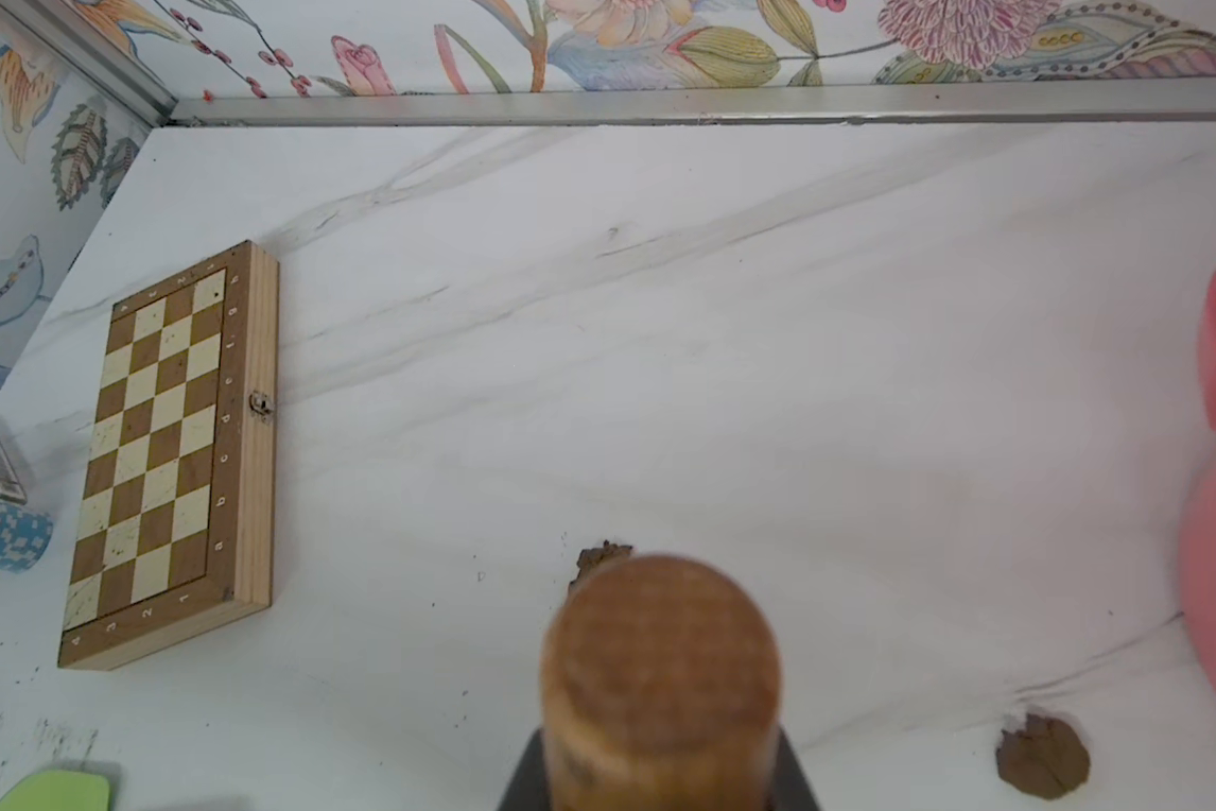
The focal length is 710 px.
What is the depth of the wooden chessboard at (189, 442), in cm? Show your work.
True size ≈ 24.3 cm
Edges: (161, 647), (216, 256)
Size in the image = √((216 − 161)² + (647 − 256)²) = 395 px
Distance = focal length × true size / size in the image = 710 × 24.3 / 395 = 43.7 cm
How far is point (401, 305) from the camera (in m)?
0.472
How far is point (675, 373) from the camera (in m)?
0.386
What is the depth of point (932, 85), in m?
0.423
